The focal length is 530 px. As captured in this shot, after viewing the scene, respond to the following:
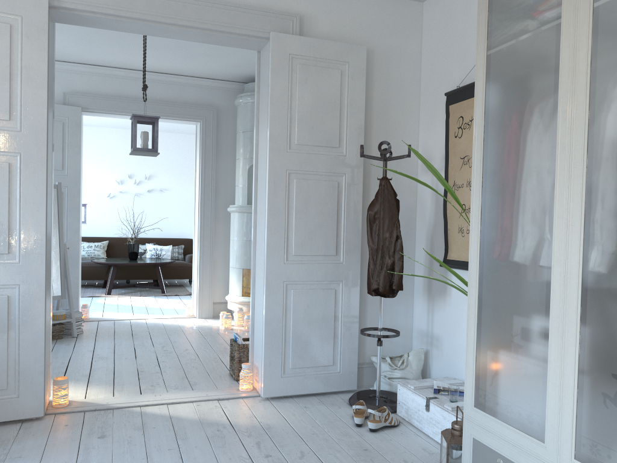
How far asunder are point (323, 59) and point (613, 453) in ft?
9.91

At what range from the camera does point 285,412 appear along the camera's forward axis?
3231 mm

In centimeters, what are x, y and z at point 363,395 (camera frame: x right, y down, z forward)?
(36, 100, 347)

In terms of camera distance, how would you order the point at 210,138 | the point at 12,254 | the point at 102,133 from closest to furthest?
the point at 12,254, the point at 210,138, the point at 102,133

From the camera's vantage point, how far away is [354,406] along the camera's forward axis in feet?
9.96

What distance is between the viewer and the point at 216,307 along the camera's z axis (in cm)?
643

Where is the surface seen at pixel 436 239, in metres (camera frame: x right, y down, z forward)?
(0.87, -0.01, 3.62)

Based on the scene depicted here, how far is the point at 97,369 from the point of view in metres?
4.07

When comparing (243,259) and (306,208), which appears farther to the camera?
(243,259)

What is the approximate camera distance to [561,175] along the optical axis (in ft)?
5.45

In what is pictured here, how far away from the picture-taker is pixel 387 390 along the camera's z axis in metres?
3.58

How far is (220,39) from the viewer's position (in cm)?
344

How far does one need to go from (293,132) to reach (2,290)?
1920mm

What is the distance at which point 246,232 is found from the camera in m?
5.98

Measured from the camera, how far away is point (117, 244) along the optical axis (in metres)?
9.54

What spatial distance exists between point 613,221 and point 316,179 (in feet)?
6.48

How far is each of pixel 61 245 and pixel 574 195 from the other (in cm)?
480

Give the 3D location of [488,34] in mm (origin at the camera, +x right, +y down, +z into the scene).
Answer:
(1711, -1964, 5065)

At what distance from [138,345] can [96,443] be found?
7.26ft

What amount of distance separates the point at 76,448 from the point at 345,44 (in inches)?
112

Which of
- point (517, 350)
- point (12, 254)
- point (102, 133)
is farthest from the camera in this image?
point (102, 133)

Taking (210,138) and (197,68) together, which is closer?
(197,68)

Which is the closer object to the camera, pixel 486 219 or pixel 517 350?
pixel 517 350
